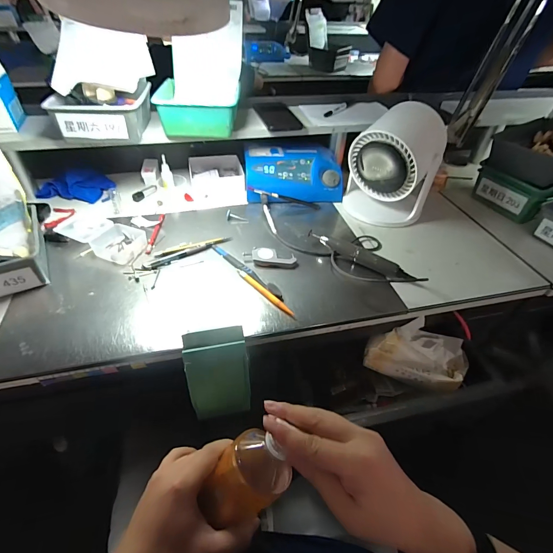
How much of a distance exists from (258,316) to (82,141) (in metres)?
0.476

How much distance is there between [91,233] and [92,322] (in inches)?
7.91

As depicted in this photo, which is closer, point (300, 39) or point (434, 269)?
point (434, 269)

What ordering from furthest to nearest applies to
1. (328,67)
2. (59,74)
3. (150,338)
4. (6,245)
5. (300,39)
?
1. (300,39)
2. (328,67)
3. (59,74)
4. (6,245)
5. (150,338)

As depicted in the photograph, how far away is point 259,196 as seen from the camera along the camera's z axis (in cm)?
71.7

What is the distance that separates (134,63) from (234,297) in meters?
0.551

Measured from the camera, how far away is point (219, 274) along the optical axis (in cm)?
55.7

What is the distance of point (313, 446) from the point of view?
25.2cm

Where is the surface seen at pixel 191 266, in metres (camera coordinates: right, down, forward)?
(-0.154, -0.015, 0.569)

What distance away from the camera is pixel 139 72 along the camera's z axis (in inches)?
26.81

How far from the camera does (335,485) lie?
0.831 feet

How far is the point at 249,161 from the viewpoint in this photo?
726 millimetres

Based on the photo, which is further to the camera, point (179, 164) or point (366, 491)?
point (179, 164)

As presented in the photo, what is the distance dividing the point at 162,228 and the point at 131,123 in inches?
7.79

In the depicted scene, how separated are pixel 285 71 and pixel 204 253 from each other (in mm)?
1809

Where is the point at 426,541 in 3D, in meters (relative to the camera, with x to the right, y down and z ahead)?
(0.117, 0.207, 0.240)

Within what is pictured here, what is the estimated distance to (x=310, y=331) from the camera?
1.631 ft

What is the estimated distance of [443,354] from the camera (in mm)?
587

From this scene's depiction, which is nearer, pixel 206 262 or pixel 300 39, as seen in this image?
pixel 206 262

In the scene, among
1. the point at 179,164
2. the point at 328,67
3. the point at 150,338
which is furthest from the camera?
the point at 328,67

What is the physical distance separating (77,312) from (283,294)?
32.4 centimetres

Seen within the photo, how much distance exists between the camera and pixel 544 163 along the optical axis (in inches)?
26.13

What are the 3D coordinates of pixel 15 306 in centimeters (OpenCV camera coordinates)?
(-41.3, 4.8, 49.0)
